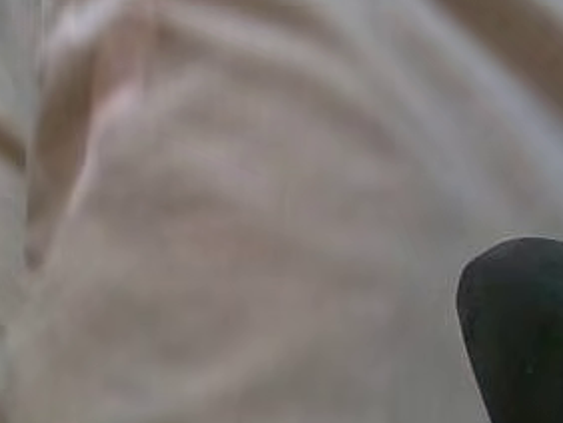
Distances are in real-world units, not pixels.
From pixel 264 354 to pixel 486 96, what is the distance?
0.289 ft

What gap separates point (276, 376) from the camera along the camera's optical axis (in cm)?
15.3

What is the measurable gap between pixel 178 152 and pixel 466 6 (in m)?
0.08

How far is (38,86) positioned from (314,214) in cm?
14.1

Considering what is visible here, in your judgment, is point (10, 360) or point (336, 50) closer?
point (336, 50)

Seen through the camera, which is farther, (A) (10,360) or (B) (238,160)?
(A) (10,360)

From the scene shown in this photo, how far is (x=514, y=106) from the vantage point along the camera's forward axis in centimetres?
20.4

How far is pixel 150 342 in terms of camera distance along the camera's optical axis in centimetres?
16.1

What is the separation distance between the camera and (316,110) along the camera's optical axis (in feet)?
0.59

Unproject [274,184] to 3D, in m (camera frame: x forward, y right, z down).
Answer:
(0.171, -0.002, -0.006)

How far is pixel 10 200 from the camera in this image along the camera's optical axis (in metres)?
0.25

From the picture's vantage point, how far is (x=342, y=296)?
16.2cm

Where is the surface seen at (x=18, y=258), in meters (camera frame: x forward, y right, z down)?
(0.238, -0.082, 0.015)

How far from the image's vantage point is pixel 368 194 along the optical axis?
17.5cm

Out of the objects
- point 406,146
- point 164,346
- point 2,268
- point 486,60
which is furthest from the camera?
point 2,268

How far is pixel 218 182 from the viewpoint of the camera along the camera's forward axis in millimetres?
173

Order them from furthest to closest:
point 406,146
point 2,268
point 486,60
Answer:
point 2,268 → point 486,60 → point 406,146

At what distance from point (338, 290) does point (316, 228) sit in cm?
1.4

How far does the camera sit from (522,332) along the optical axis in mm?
93

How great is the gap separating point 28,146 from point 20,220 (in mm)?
28

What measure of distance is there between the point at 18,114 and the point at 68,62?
5.3 centimetres

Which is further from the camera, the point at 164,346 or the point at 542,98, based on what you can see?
the point at 542,98

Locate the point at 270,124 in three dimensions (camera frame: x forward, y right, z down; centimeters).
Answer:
(17.7, -0.3, -1.9)
